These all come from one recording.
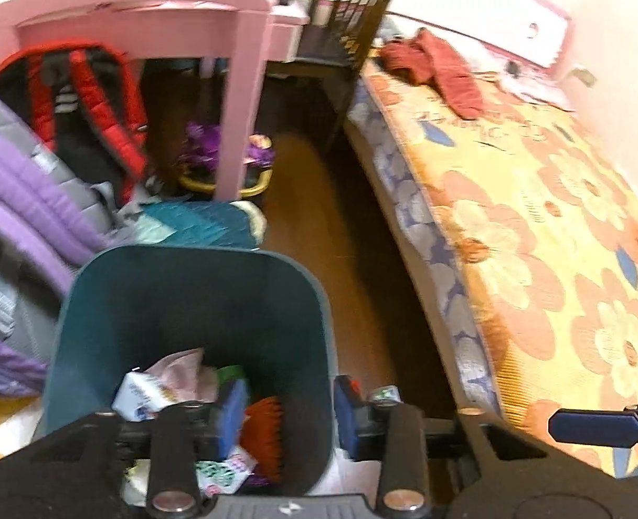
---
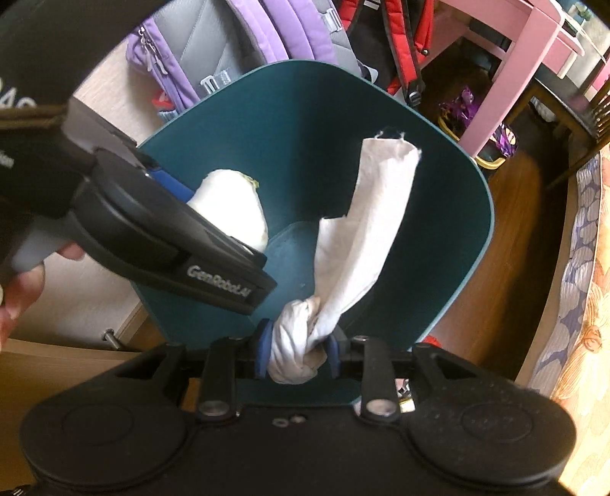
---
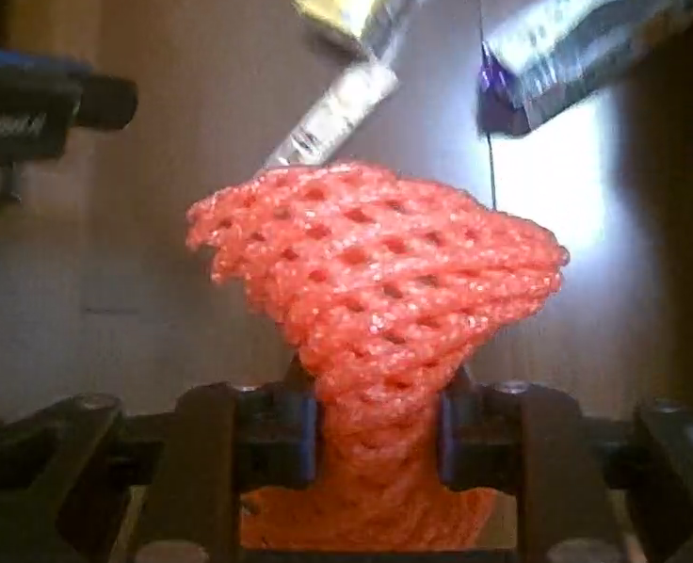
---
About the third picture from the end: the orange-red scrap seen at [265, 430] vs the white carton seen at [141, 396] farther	The orange-red scrap
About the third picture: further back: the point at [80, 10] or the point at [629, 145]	The point at [80, 10]
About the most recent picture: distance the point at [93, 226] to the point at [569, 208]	32.6 centimetres
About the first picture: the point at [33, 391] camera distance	39.4 centimetres
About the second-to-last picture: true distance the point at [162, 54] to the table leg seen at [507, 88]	59.5 centimetres
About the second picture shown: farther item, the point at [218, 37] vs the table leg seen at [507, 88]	The table leg seen at [507, 88]
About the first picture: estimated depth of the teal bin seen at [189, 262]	34.7 centimetres
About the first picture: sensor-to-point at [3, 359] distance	32.8 centimetres
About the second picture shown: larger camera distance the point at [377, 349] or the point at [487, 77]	The point at [487, 77]
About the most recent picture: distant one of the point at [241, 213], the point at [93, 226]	The point at [93, 226]
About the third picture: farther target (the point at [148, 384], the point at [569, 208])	The point at [148, 384]
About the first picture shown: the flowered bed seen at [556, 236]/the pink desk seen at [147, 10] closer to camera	The pink desk
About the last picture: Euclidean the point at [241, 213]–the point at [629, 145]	34.5 centimetres
